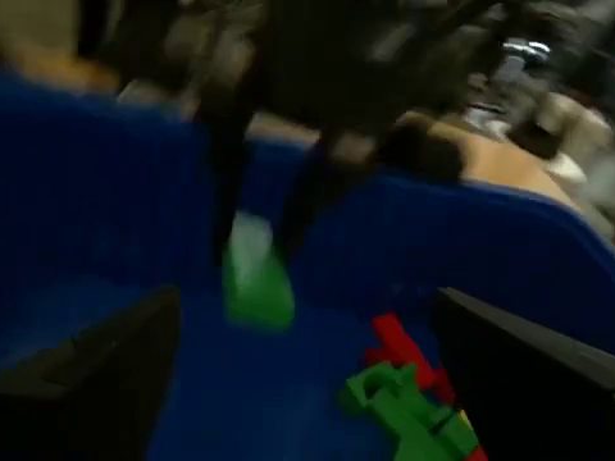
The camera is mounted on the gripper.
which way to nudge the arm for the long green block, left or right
left

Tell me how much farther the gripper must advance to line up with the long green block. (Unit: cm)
7.9 cm

